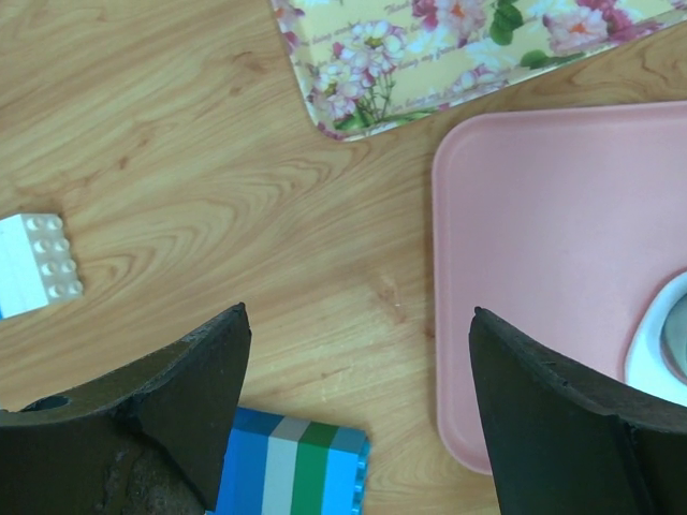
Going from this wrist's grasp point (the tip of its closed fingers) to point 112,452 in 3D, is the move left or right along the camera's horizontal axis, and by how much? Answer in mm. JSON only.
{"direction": "left", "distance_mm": 39}

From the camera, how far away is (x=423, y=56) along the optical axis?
281 millimetres

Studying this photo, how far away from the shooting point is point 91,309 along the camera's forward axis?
0.347m

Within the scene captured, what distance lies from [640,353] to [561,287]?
0.060 meters

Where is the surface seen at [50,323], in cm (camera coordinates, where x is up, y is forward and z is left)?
(-5.0, 35.6, 22.0)

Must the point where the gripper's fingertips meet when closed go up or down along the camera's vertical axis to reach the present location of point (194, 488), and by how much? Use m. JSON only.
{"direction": "down", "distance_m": 0.032}

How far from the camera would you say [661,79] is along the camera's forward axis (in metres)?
0.256

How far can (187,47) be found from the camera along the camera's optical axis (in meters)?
0.315

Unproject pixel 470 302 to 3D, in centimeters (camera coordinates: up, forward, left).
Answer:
(-2.8, 28.9, -8.0)

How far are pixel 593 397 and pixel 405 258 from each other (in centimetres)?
21.9

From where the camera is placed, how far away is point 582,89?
0.266 meters

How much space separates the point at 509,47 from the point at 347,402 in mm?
246

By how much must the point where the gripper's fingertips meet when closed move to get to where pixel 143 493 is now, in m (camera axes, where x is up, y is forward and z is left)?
(-0.020, -0.072, 0.038)

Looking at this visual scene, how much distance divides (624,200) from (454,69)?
127 millimetres

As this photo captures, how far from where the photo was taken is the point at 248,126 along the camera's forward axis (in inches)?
12.23

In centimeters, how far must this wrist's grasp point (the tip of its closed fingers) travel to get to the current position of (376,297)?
15.4

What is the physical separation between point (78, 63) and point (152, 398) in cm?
33.6

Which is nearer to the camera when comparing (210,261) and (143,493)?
(143,493)

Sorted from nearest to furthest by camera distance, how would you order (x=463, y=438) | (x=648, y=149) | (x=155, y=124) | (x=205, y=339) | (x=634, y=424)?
(x=634, y=424) → (x=205, y=339) → (x=648, y=149) → (x=463, y=438) → (x=155, y=124)

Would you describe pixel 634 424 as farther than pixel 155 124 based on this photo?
No

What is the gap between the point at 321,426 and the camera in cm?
31.2

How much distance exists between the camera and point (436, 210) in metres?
0.286

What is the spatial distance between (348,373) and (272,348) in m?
0.055

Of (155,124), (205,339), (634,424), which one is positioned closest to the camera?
(634,424)

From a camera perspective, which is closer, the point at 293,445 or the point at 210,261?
the point at 293,445

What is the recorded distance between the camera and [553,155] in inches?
10.67

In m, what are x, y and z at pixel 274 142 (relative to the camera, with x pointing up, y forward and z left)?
(0.076, 0.308, 0.045)
